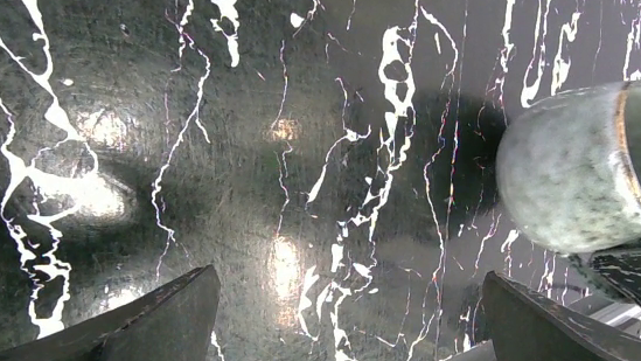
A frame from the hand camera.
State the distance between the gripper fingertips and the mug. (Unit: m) 0.15
